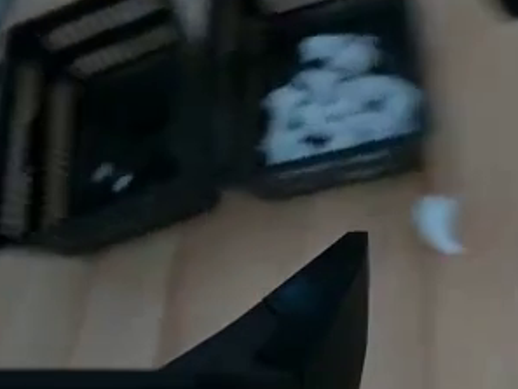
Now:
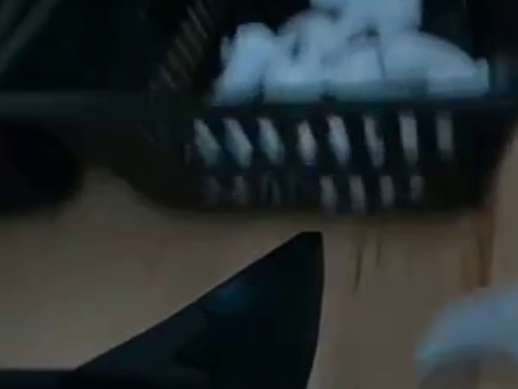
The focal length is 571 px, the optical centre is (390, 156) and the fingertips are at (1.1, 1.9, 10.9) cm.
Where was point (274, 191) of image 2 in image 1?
[318, 180]
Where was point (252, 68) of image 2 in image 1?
[288, 115]
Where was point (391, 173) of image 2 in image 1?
[373, 165]
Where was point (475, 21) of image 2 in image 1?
[403, 52]
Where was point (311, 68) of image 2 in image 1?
[319, 108]
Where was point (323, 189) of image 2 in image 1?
[342, 175]
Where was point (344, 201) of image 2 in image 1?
[354, 177]
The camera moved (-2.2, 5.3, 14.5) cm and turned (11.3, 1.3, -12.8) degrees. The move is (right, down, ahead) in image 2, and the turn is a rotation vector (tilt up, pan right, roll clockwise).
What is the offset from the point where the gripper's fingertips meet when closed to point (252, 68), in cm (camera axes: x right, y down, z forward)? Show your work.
In image 1: (288, 115)
Lens distortion: small
With the camera's turn undone = (288, 115) rotated by (-11.3, -1.3, 12.8) degrees = (274, 204)
Disparity in y = 204 - 68 = 136 px
Pixels from centre = 204 - 156 = 48 px
Depth = (focal length * move down - pixels from centre * move ahead) / disparity = (571 * 5.3 - 48 * 14.5) / 136 = (3026.3 - 696) / 136 = 2330.3 / 136 = 17.1 cm
Right of the camera = (x - centre x) * depth / focal length = (252 - 390) * 17.1 / 571 = -4.1 cm
Down from the camera = (y - centre y) * depth / focal length = (68 - 156) * 17.1 / 571 = -2.6 cm
Offset = (right, down, depth) - fingertips = (-4.1, -2.6, 17.1) - (1.1, 1.9, 10.9) = (-5.2, -4.5, 6.2) cm
Between the fingers? no
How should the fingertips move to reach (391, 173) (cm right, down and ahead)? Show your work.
In image 1: (373, 165)
Lens distortion: small
With the camera's turn undone = (373, 165) rotated by (-11.3, -1.3, 12.8) degrees = (345, 273)
Disparity in y = 273 - 173 = 100 px
Pixels from centre = 273 - 156 = 117 px
Depth = (focal length * move down - pixels from centre * move ahead) / disparity = (571 * 5.3 - 117 * 14.5) / 100 = (3026.3 - 1696.5) / 100 = 1329.8 / 100 = 13.3 cm
Right of the camera = (x - centre x) * depth / focal length = (391 - 390) * 13.3 / 571 = 0.0 cm
Down from the camera = (y - centre y) * depth / focal length = (173 - 156) * 13.3 / 571 = 0.4 cm
Offset = (right, down, depth) - fingertips = (0.0, 0.4, 13.3) - (1.1, 1.9, 10.9) = (-1.1, -1.5, 2.4) cm
Between the fingers? no
